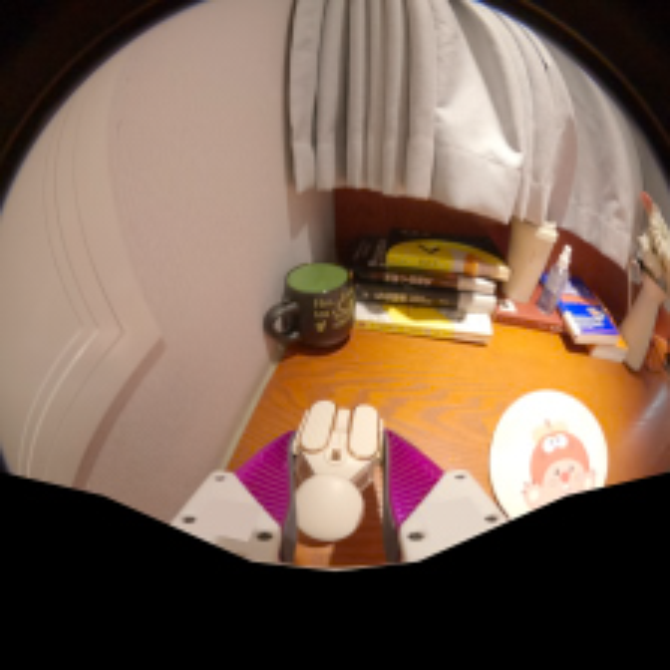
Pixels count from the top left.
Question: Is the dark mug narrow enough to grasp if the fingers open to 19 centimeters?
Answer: Yes.

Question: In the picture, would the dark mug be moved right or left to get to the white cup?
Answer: Right.

